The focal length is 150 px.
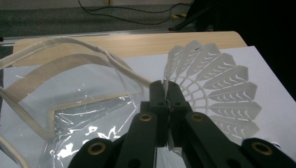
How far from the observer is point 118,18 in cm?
142.6

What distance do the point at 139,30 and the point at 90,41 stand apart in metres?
1.052

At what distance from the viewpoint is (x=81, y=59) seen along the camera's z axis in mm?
256

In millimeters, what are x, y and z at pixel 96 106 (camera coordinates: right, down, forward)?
(-114, 50, 336)

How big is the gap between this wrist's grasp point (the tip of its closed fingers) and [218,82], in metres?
0.068

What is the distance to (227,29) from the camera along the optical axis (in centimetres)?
137.3

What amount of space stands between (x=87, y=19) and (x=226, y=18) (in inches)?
48.60

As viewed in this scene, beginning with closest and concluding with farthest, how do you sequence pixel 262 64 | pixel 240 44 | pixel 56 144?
pixel 56 144 < pixel 262 64 < pixel 240 44

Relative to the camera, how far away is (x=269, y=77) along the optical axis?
1.770 feet

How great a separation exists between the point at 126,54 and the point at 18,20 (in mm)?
1245

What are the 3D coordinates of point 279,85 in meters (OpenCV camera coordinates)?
(0.466, 0.004, 0.533)

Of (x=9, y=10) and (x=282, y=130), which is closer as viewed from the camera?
(x=282, y=130)

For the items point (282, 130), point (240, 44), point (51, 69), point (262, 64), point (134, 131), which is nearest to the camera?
point (134, 131)

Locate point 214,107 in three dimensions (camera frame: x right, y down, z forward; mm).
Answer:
(67, 24, 153)

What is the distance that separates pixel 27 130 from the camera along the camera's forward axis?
0.933ft

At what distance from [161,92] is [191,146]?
0.039m

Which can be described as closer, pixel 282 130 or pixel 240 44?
pixel 282 130

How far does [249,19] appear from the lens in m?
1.118

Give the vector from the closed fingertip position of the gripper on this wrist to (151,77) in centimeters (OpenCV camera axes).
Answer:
(-0.2, -2.5, 29.7)

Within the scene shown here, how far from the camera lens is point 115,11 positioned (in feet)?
4.763

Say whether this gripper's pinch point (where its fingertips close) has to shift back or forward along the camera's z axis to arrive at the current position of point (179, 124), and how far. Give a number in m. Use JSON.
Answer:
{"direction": "back", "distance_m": 0.036}

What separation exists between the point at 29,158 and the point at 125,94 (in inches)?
8.40

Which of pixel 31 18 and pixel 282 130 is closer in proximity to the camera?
pixel 282 130

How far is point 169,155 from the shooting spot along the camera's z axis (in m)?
0.328

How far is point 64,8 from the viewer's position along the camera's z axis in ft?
4.294

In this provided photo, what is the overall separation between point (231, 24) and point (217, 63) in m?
1.428

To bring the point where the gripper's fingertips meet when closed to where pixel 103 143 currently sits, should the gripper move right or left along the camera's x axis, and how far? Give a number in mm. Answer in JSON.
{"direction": "left", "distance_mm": 27}
